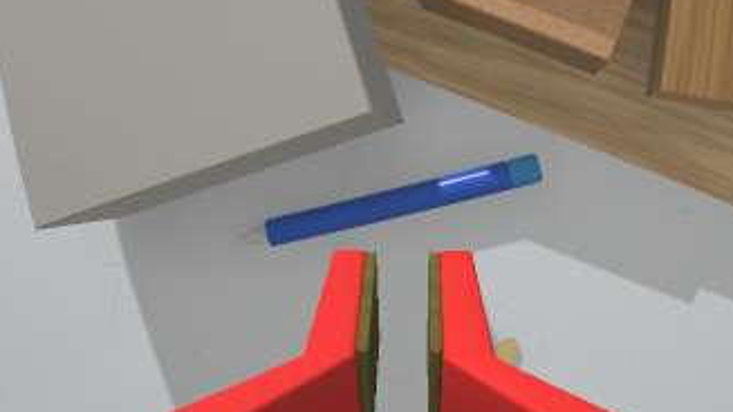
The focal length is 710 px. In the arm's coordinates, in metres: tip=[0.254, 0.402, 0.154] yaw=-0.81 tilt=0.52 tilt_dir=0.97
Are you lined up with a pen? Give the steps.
Pen: at (397, 202)
Spot straight below the gripper: (455, 224)
Offset right in the image ~ -0.020 m
Offset up in the image ~ 0.008 m
Image right, in the arm's axes = (cos(yaw), sin(yaw)) = (cos(-0.81), sin(-0.81)) = (0.689, -0.724)
Image up, in the arm's axes = (-sin(yaw), cos(yaw)) = (0.724, 0.689)
Move = offset right * image right + offset up * image up = -0.020 * (0.689, -0.724) + 0.008 * (0.724, 0.689) = (-0.008, 0.020) m
New position = tip + move = (0.254, 0.402) + (-0.008, 0.020) = (0.246, 0.422) m
Length of the move = sqrt((-0.008)**2 + 0.020**2) = 0.022 m
Lined up (within 0.02 m)? 0.022 >= 0.02, so no
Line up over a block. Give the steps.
Block: at (718, 36)
Spot straight below the gripper: (455, 224)
Offset right in the image ~ 0.091 m
Offset up in the image ~ 0.065 m
Image right, in the arm's axes = (cos(yaw), sin(yaw)) = (cos(-0.81), sin(-0.81)) = (0.689, -0.724)
Image up, in the arm's axes = (-sin(yaw), cos(yaw)) = (0.724, 0.689)
Move = offset right * image right + offset up * image up = 0.091 * (0.689, -0.724) + 0.065 * (0.724, 0.689) = (0.110, -0.021) m
New position = tip + move = (0.254, 0.402) + (0.110, -0.021) = (0.364, 0.381) m
Length of the move = sqrt(0.110**2 + (-0.021)**2) = 0.112 m
Lined up before moving (within 0.02 m)? 0.112 >= 0.02, so no
